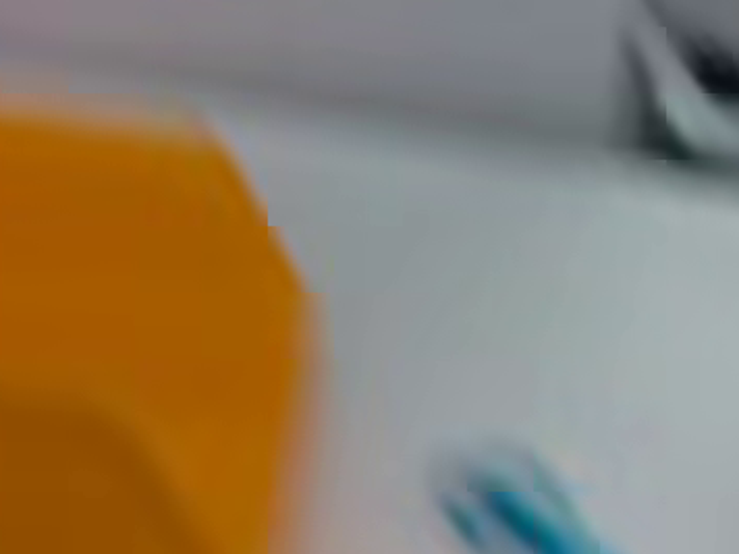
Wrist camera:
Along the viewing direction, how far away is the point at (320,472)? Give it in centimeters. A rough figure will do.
approx. 43 centimeters

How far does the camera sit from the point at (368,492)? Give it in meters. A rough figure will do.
approx. 0.42 meters

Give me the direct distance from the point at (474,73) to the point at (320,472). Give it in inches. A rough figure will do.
approx. 13 inches

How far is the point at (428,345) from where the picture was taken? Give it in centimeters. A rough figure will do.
approx. 49 centimeters

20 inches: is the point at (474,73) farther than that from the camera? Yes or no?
yes

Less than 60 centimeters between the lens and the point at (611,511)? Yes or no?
yes

